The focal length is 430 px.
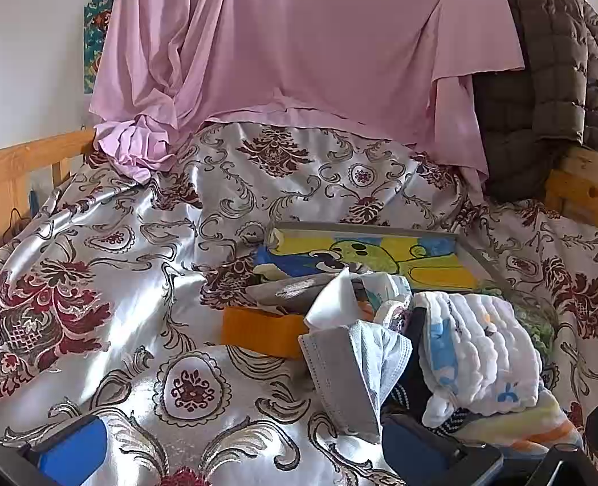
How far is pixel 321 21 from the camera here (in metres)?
1.163

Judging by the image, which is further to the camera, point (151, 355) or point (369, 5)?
point (369, 5)

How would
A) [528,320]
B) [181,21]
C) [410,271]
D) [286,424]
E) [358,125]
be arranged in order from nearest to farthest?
1. [286,424]
2. [528,320]
3. [410,271]
4. [358,125]
5. [181,21]

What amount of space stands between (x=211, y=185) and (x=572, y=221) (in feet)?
2.304

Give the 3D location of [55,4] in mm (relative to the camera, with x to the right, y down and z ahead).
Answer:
(-791, -882, 1147)

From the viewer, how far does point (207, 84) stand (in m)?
1.172

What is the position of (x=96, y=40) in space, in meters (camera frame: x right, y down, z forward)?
(-0.627, -0.698, 1.183)

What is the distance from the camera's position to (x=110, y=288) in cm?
37.5

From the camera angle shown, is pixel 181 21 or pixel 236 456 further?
pixel 181 21

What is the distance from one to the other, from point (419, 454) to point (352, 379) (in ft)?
0.612

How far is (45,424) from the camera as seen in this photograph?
24.4cm

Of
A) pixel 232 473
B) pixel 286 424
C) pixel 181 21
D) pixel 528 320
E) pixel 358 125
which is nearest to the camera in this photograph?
pixel 232 473

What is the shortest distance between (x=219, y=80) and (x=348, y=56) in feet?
1.260

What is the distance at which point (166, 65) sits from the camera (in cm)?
117.9

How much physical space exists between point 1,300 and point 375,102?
1.127m

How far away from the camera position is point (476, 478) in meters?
0.074

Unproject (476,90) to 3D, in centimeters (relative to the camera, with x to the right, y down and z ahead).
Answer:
(45.5, -40.0, 98.0)

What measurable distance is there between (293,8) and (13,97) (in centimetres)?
99.8

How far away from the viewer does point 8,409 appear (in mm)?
245

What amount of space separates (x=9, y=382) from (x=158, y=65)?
1.137 metres

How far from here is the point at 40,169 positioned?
74.9 centimetres

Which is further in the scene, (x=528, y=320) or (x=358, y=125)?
(x=358, y=125)

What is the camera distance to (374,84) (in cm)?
121.2
